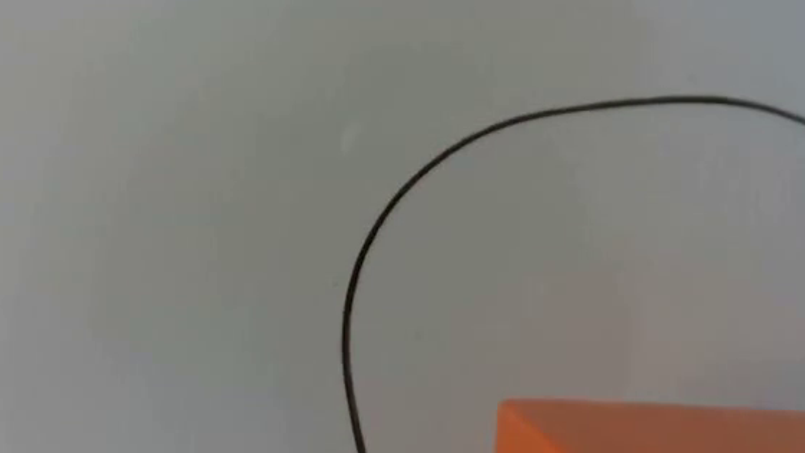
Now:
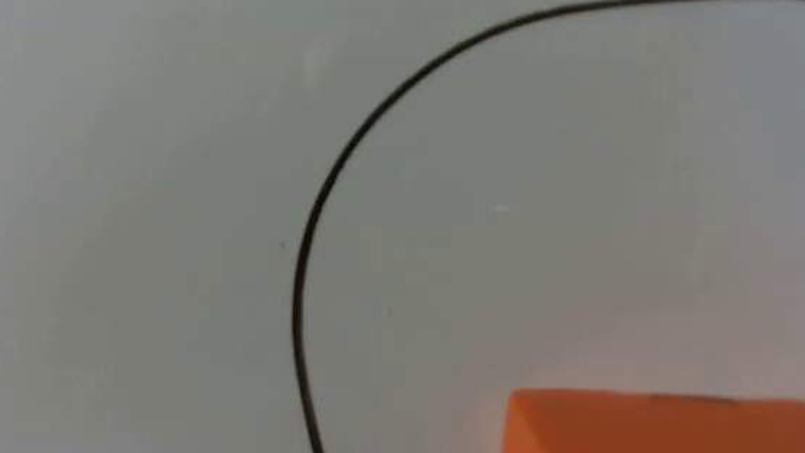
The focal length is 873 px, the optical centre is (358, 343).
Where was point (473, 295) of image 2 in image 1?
[470, 334]
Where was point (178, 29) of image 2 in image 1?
[271, 153]
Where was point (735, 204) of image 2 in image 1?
[651, 273]
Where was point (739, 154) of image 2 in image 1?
[652, 239]
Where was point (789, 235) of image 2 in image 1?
[691, 294]
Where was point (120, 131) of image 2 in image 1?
[228, 220]
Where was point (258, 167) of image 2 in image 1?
[321, 244]
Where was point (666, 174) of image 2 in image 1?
[602, 252]
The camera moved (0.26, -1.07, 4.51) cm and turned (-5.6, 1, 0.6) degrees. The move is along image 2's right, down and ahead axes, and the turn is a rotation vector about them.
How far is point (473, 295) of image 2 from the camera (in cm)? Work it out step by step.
Match in image 1: (470, 334)
Lens distortion: small
Corrected for the turn = (470, 334) rotated by (5.6, -1, -0.6) degrees = (455, 247)
Shift in y = 247 - 295 = -48 px
Pixels from centre = 247 - 343 = -96 px
Depth = (focal length * move down - pixels from centre * move ahead) / shift = (873 * (-1.07) - (-96) * 4.51) / (-48) = (-934.11 - (-432.96)) / (-48) = -501.15 / (-48) = 10.4 cm
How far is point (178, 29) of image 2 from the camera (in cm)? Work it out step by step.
Match in image 1: (271, 153)
Lens distortion: small
Corrected for the turn = (271, 153) rotated by (5.6, -1, -0.6) degrees = (251, 62)
Shift in x = 251 - 178 = 73 px
Pixels from centre = 251 - 358 = -107 px
Depth = (focal length * move right - pixels from centre * move ahead) / shift = (873 * 0.26 - (-107) * 4.51) / 73 = (226.98 - (-482.57)) / 73 = 709.55 / 73 = 9.7 cm
